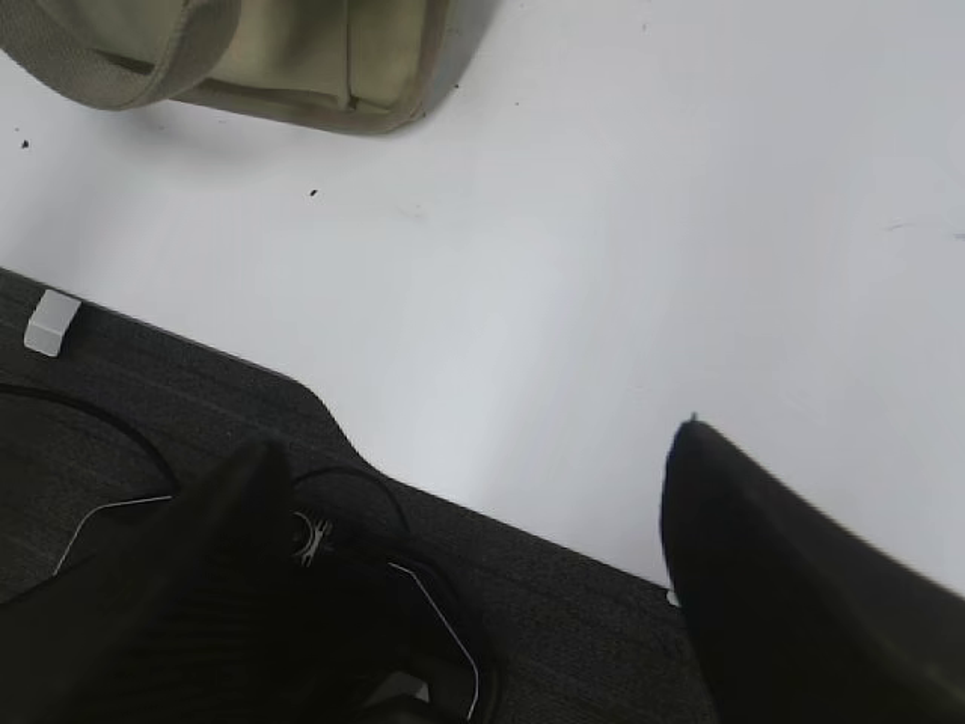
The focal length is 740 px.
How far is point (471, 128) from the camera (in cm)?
35.6
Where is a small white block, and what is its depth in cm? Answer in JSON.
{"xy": [55, 322], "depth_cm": 110.2}
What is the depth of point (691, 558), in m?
0.109
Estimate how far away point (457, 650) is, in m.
0.951
